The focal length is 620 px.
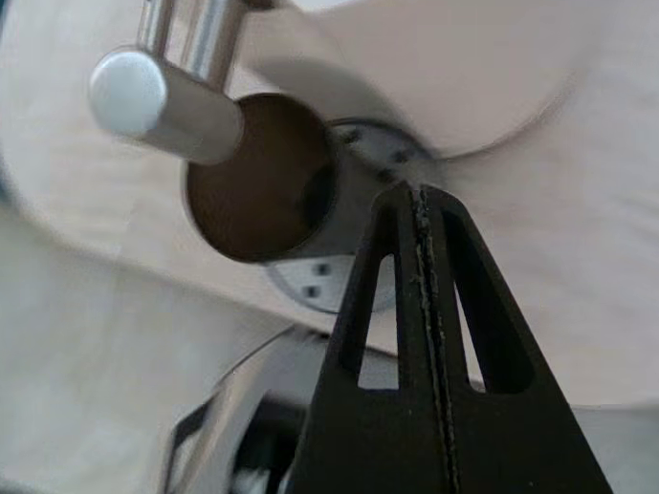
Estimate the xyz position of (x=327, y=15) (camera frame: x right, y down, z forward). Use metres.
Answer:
(-0.001, -0.074, 0.195)

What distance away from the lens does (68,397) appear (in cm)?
145.7

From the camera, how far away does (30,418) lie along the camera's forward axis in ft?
4.907

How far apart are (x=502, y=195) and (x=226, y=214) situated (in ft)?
0.625

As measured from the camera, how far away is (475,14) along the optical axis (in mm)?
221

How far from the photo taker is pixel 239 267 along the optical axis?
1.496 ft

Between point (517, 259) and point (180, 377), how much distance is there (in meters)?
1.089

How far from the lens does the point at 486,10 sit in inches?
8.62

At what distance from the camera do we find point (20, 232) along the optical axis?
1543 mm

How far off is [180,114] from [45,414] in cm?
150.4

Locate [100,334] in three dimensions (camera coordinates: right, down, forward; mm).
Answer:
(-521, 200, 1433)

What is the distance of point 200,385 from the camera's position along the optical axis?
4.349 ft

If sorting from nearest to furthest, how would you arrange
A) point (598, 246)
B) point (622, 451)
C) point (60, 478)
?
point (598, 246)
point (622, 451)
point (60, 478)

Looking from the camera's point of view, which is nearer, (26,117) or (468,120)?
(468,120)

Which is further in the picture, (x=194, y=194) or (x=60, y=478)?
(x=60, y=478)

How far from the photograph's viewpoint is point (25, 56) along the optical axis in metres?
0.543

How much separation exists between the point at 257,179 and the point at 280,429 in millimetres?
789

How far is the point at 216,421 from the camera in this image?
3.426 feet

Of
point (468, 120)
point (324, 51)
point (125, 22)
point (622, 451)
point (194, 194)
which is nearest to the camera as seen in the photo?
point (324, 51)

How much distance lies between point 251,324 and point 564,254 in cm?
97.4

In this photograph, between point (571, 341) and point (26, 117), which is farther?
point (26, 117)

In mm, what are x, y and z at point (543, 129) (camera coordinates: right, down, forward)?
(137, -76, 386)

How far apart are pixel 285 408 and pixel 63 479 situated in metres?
0.745
